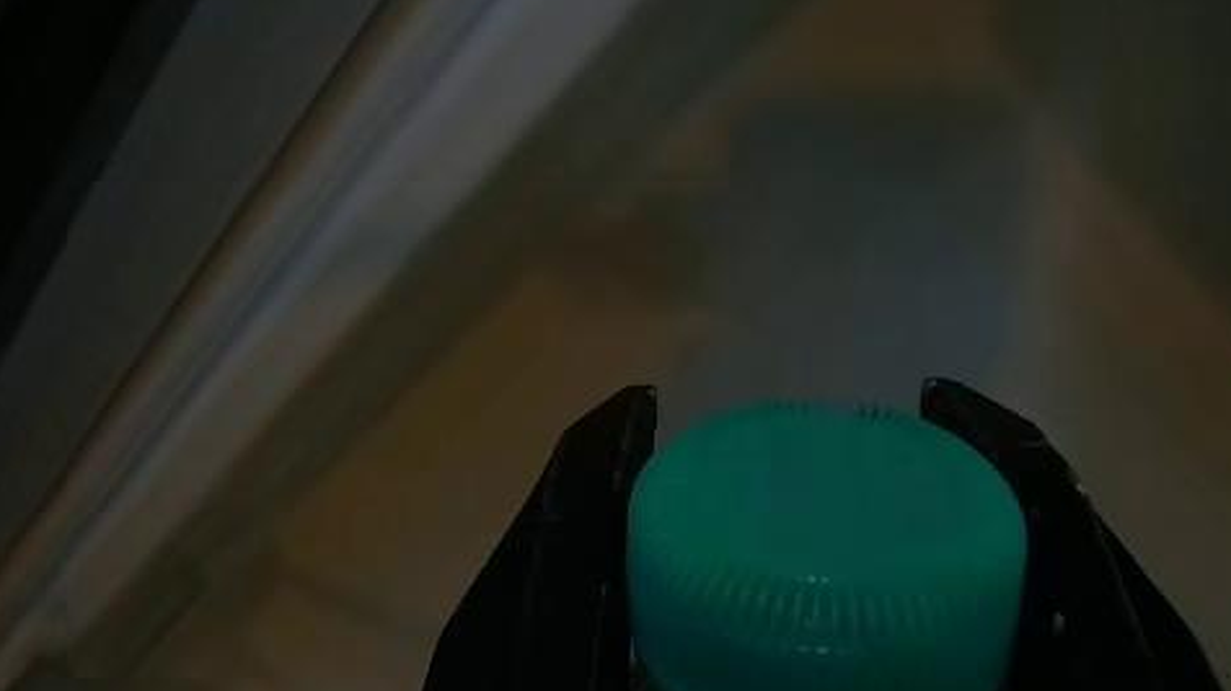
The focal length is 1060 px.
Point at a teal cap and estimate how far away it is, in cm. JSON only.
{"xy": [823, 557], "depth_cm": 6.9}
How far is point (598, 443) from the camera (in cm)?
9.0
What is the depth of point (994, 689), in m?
0.07
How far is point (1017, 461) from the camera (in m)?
0.11
